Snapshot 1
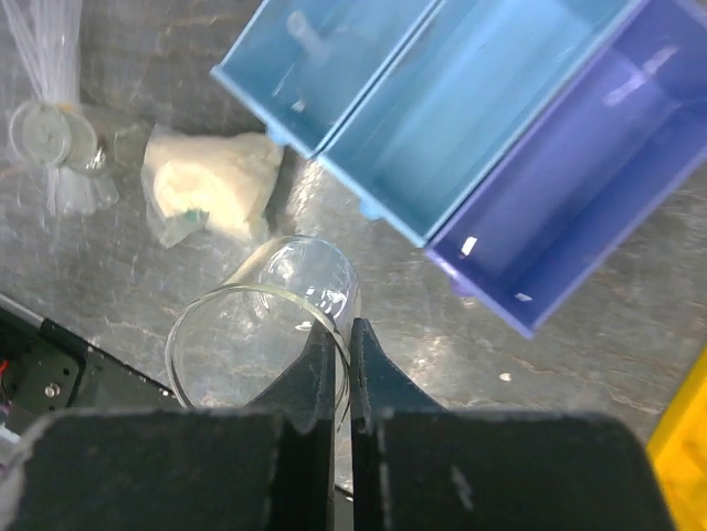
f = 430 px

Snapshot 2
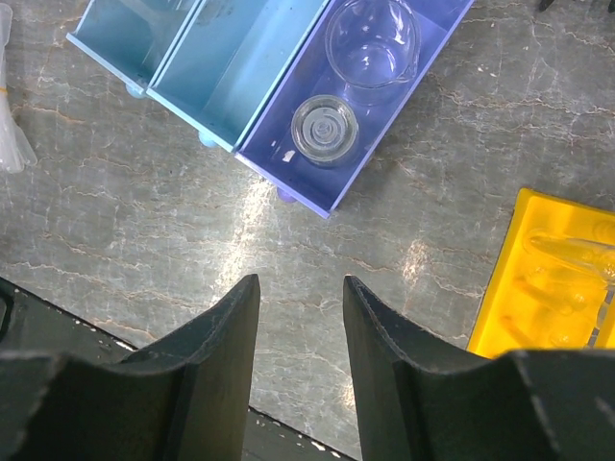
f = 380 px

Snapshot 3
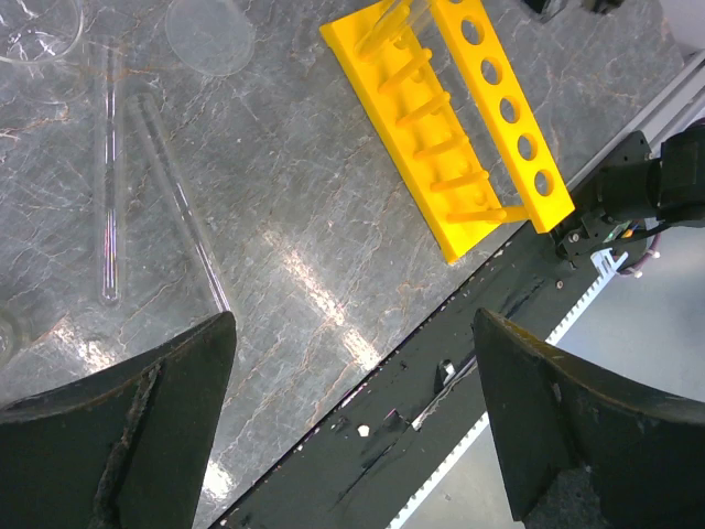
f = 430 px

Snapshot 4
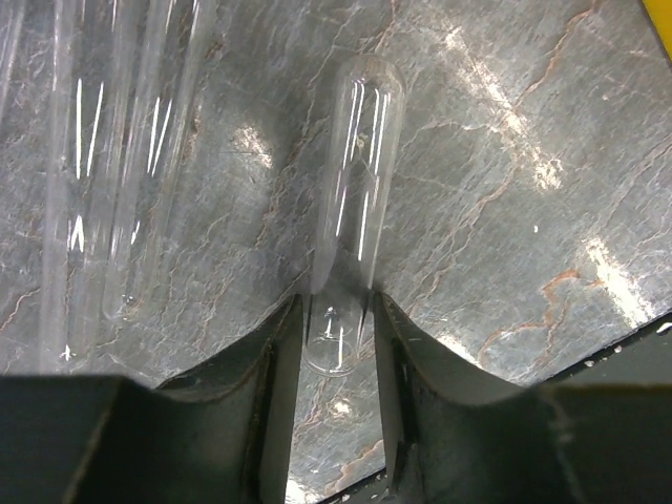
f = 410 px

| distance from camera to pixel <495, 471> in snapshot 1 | 0.031 m |
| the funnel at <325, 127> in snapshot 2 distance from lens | 0.220 m |
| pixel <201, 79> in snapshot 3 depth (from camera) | 0.320 m |
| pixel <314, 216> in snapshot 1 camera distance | 0.316 m |
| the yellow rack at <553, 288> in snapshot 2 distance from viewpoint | 0.274 m |
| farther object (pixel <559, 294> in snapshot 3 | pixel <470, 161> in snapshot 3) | pixel <559, 294> in snapshot 3 |
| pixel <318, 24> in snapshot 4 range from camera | 0.112 m |
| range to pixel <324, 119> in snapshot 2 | 0.220 m |
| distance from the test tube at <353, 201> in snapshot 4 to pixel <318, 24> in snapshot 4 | 0.051 m |
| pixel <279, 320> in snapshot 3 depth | 0.343 m |
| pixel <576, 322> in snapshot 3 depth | 0.485 m |
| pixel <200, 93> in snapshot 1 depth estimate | 0.314 m |
